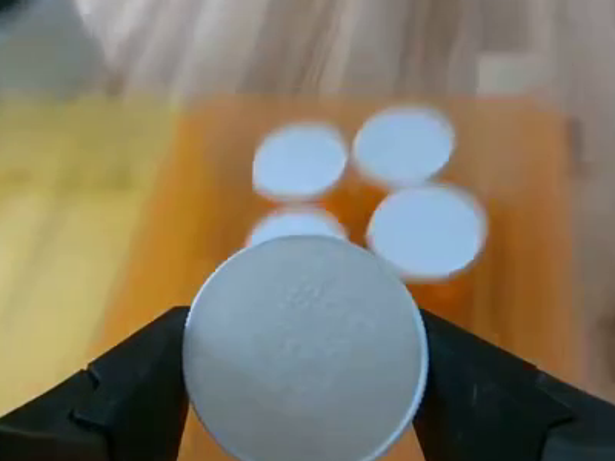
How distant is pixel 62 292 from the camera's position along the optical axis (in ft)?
1.03

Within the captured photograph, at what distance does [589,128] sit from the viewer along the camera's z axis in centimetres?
31.8

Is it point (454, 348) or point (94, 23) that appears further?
point (94, 23)

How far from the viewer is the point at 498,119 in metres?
0.25

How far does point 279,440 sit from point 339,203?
162 mm

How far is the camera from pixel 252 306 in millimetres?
99

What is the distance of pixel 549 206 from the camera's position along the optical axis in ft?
0.77

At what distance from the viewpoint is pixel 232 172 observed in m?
0.32

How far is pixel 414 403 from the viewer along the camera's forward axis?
0.301ft

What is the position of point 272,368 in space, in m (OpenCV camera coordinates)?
(-0.007, 0.027, 0.095)

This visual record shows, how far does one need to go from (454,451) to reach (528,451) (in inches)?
0.76

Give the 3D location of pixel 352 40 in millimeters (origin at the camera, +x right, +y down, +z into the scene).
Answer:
(34, -148, 397)

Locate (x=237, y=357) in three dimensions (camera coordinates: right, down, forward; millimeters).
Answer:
(-14, 25, 96)

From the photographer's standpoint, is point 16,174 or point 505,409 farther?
point 16,174

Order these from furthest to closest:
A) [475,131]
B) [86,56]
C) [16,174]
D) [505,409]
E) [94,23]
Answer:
[94,23] > [86,56] > [16,174] > [475,131] > [505,409]

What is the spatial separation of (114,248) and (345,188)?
0.17 meters

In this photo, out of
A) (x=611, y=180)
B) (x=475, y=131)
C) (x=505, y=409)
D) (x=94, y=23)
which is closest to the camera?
(x=505, y=409)

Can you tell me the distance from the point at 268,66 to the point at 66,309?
0.781 ft

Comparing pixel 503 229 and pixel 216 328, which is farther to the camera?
pixel 503 229

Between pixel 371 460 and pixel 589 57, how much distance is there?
0.35 metres

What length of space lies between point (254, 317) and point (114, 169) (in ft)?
0.95

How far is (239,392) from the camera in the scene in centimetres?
9.3

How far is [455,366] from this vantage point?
3.23 inches
